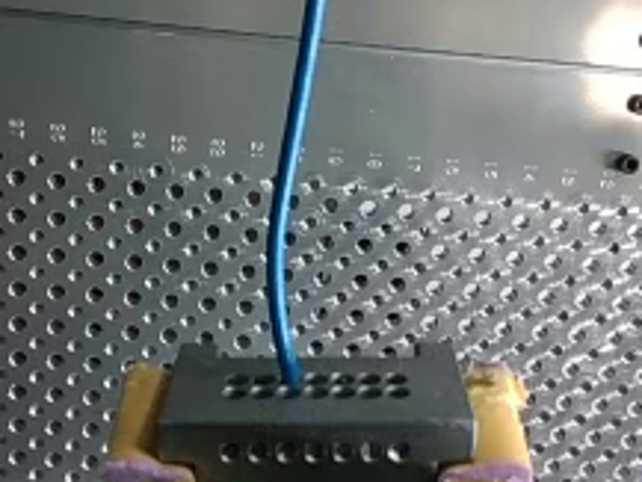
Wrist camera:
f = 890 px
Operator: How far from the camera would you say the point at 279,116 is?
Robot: Roughly 44.9 centimetres.
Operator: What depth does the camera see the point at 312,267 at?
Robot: Around 47.2 centimetres.
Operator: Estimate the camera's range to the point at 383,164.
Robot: Depth: 45.7 centimetres.
